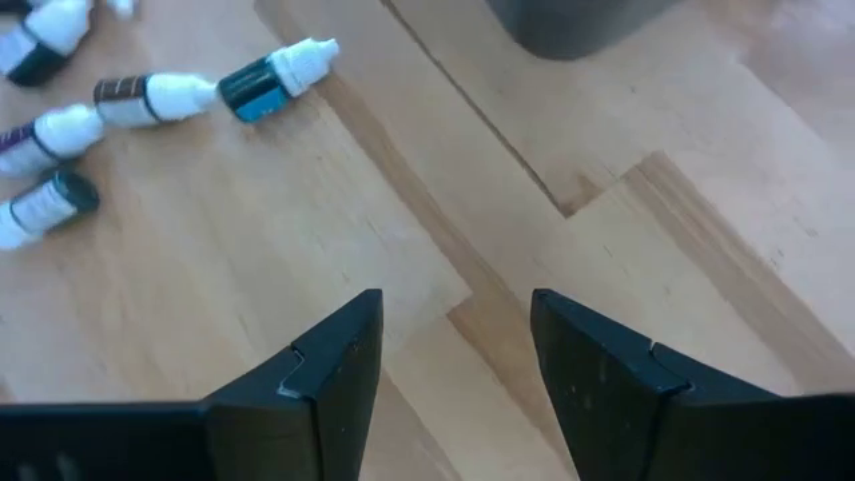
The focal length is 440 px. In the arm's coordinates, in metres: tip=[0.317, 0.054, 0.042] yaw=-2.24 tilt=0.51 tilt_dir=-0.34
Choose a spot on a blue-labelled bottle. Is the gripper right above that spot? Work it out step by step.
Blue-labelled bottle: pixel (259, 88)
Where the gripper would land: (479, 308)
Offset right in the picture ≈ -0.080 m
Offset up in the picture ≈ 0.081 m
Picture right, in the arm's axes = (cos(yaw), sin(yaw)) = (cos(-2.24), sin(-2.24)) = (-0.620, -0.784)
Picture up, in the arm's axes = (-sin(yaw), cos(yaw)) = (0.784, -0.620)
Move = offset right * picture right + offset up * picture up = -0.080 * (-0.620, -0.784) + 0.081 * (0.784, -0.620) = (0.113, 0.012) m
Target = tip + move = (0.317, 0.054) + (0.113, 0.012) = (0.430, 0.066) m
Length of the move = sqrt(0.113^2 + 0.012^2) = 0.114 m
Lined up (within 0.02 m)? 0.114 >= 0.02, so no
